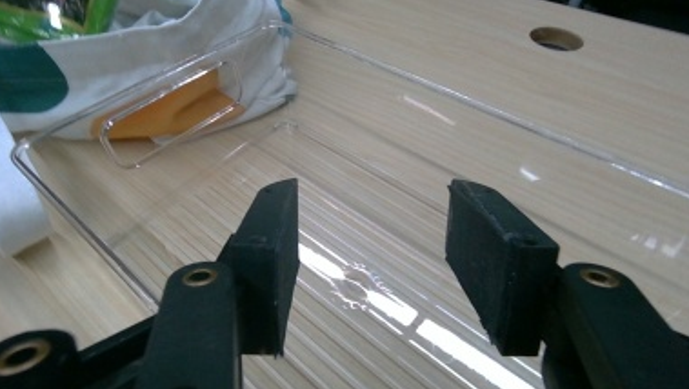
Point 462,95 lies at roughly 318mm from the camera.
The bag @ 180,22 is at a depth of 202mm.
Point 617,293 sits 65mm from the camera.
Relative to the camera, point 328,126 sits at a depth of 293mm.
In terms of distance to the camera, between point 202,124 and point 142,328 the larger belongs to point 202,124.
